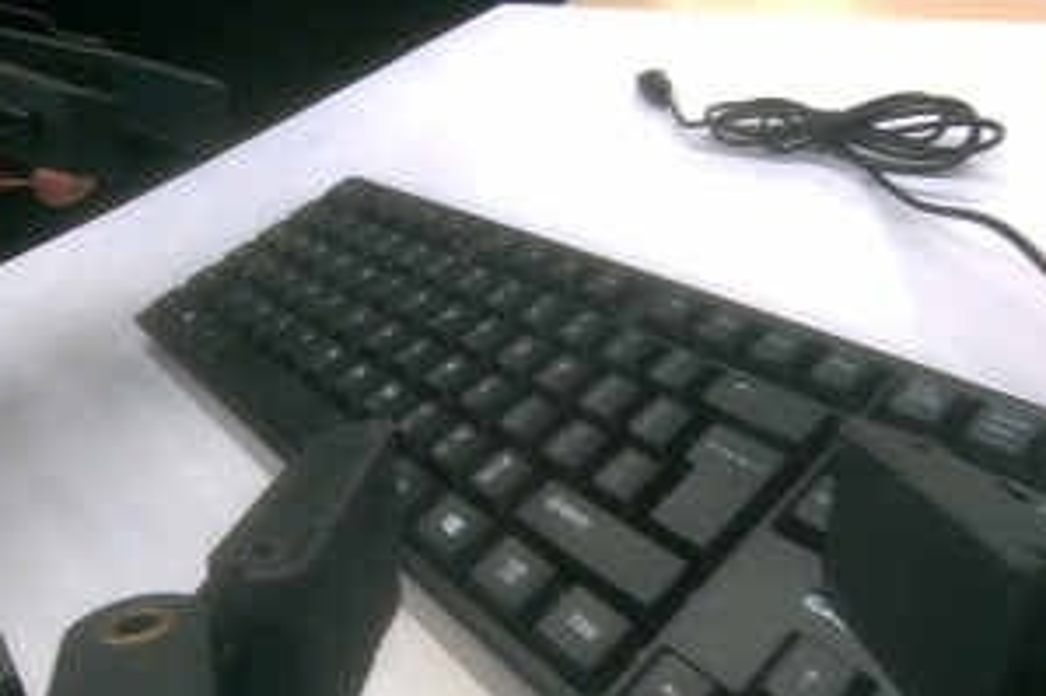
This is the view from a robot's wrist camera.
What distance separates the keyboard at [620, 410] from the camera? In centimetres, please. Roughly 21.0 cm.
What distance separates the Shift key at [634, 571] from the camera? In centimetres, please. Roughly 17.3 cm.
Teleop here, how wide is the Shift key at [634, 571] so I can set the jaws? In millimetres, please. Roughly 15 mm.
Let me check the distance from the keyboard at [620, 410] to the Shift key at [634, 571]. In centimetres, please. It's about 5.3 cm.
